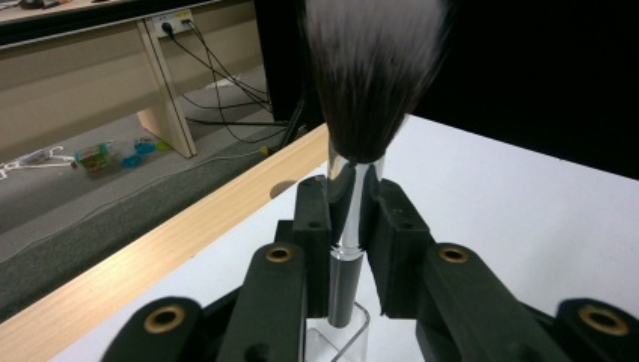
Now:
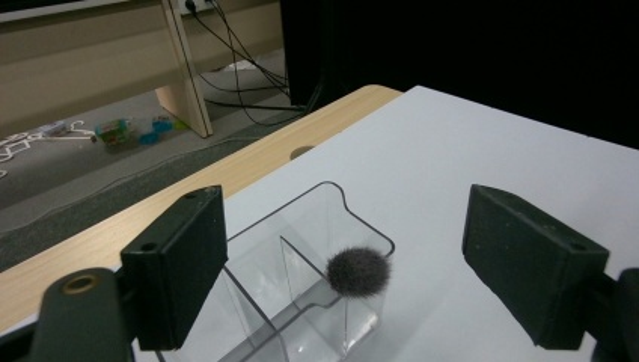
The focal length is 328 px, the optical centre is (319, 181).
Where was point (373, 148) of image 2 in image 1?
hidden
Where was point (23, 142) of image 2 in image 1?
[1, 172]
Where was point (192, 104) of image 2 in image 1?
[174, 125]
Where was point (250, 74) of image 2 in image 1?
[232, 91]
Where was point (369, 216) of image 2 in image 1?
hidden
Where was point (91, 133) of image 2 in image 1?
[71, 159]
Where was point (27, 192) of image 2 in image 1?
[5, 225]
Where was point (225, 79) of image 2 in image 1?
[206, 96]
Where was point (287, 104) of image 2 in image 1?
[270, 120]
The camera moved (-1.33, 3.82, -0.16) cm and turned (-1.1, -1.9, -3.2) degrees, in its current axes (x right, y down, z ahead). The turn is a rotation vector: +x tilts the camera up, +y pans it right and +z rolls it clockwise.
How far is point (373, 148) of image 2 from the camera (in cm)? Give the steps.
Match in image 1: hidden, so can't triangulate
Depth ≈ 42.2 cm
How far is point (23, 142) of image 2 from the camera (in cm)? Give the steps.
Match in image 1: (1, 172)
Lens distortion: small
With the camera's turn undone = (1, 172) rotated by (1.1, 1.9, 3.2) degrees = (22, 149)
Shift in y = 149 − 142 = 7 px, too small to triangulate
Depth ≈ 178.3 cm
